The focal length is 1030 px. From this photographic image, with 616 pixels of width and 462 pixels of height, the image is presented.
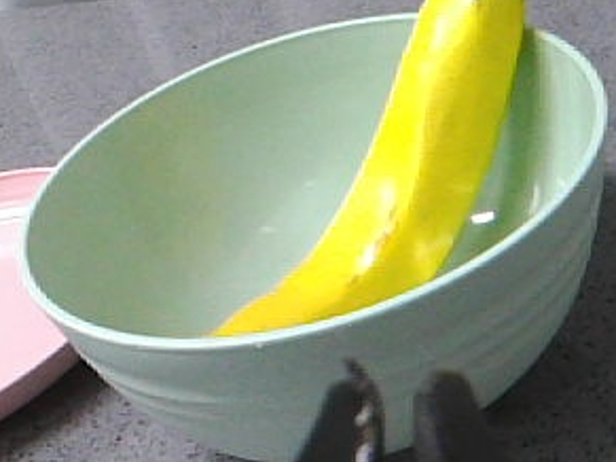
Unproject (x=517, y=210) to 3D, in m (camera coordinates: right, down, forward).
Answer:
(0.078, -0.007, 0.383)

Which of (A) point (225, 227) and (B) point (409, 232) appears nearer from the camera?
(B) point (409, 232)

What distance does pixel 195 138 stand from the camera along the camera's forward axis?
16.99 inches

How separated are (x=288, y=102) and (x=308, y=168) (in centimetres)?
2.9

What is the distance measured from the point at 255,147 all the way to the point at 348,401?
33.6cm

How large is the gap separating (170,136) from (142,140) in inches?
0.46

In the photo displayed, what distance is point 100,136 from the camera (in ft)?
1.33

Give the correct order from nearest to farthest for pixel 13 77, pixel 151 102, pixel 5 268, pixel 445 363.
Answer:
1. pixel 445 363
2. pixel 151 102
3. pixel 5 268
4. pixel 13 77

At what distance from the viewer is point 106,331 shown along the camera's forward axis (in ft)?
0.94

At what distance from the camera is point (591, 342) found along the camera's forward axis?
1.213 feet

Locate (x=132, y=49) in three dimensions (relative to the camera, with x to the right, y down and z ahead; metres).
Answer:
(-0.125, -0.129, 0.742)

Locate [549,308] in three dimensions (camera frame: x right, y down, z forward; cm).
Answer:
(7.0, 2.3, 29.9)

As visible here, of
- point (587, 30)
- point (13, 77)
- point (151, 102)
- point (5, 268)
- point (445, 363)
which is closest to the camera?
point (445, 363)

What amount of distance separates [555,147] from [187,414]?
0.16 meters

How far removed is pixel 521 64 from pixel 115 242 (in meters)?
0.17

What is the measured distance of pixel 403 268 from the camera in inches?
14.59

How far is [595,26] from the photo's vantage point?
57.5 cm

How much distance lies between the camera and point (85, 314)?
1.166 ft

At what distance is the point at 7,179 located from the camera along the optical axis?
0.56 meters

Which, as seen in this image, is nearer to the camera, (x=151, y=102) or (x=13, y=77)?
(x=151, y=102)

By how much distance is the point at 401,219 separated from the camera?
0.37 metres

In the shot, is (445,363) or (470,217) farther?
(470,217)

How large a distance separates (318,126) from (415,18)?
0.208 feet
